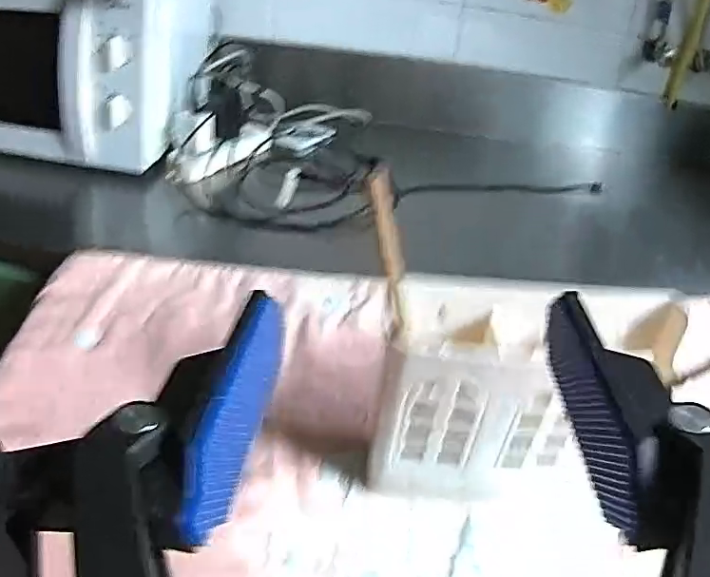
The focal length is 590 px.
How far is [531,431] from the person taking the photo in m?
0.33

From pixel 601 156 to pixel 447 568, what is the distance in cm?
90.5

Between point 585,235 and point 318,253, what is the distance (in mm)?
366

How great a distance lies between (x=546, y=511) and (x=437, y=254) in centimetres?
36.4

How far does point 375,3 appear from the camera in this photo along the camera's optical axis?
92.5cm

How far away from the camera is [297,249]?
2.144ft

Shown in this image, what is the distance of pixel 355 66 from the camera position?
38.48 inches

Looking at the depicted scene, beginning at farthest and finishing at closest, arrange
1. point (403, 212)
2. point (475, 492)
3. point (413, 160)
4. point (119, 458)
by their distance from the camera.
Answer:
point (413, 160)
point (403, 212)
point (475, 492)
point (119, 458)

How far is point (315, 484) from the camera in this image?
385 mm

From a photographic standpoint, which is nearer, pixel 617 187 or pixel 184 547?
pixel 184 547

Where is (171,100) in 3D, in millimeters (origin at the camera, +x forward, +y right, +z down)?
(746, -256, -246)

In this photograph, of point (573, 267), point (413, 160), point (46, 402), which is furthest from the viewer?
point (413, 160)

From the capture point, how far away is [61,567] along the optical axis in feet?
0.97

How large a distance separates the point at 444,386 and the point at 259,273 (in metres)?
0.31

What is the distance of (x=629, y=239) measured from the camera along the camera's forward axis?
0.75m

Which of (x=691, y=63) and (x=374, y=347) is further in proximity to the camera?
(x=691, y=63)

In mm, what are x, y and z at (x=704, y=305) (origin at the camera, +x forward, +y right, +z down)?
(595, 399, 38)

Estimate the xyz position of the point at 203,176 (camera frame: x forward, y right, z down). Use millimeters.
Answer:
(747, -201, -141)

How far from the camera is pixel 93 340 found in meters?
0.46

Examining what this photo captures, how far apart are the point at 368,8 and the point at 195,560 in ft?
2.94

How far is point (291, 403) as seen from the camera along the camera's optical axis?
1.451ft

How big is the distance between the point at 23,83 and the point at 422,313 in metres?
0.63

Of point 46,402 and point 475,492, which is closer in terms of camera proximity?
point 475,492
